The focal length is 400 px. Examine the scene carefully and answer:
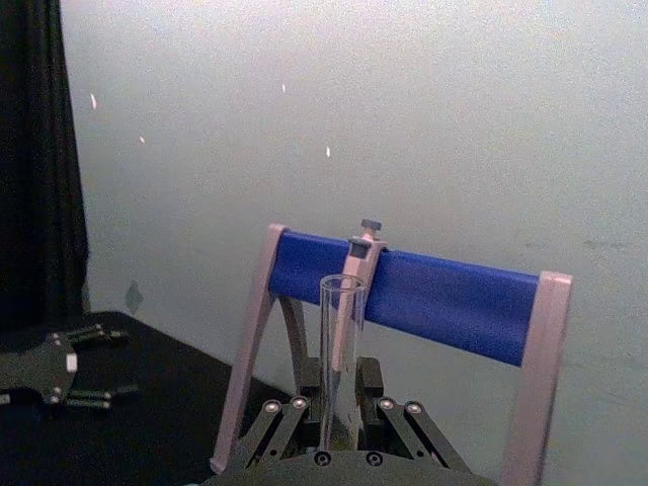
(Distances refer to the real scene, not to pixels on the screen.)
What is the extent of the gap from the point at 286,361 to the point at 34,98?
807 millimetres

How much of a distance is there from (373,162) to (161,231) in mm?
471

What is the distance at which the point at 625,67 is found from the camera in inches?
13.34

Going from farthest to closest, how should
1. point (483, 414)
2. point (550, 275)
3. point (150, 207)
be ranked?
1. point (150, 207)
2. point (483, 414)
3. point (550, 275)

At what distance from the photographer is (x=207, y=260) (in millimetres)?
699

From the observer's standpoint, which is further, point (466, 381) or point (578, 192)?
point (466, 381)

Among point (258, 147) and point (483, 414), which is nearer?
point (483, 414)

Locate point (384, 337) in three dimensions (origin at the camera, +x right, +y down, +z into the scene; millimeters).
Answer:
(80, 120, 507)

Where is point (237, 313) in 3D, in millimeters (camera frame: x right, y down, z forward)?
(-141, 117, 668)

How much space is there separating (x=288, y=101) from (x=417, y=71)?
0.190 m

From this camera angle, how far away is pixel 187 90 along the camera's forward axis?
0.677 metres

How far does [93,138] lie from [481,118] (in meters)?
0.826

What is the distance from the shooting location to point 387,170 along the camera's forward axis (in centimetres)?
48.1

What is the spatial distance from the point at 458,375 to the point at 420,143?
26.9cm

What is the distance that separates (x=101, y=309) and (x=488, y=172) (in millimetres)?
913

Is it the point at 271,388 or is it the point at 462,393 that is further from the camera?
the point at 271,388

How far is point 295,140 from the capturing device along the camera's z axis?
556 millimetres

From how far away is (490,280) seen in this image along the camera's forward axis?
12.32 inches

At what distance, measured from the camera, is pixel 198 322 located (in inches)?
28.85

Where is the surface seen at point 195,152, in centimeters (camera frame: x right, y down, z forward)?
(-21.6, -15.6, 68.3)

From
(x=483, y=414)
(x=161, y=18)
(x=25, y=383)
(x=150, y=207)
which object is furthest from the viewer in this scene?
(x=150, y=207)

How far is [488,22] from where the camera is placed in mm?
396

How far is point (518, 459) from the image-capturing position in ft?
0.917
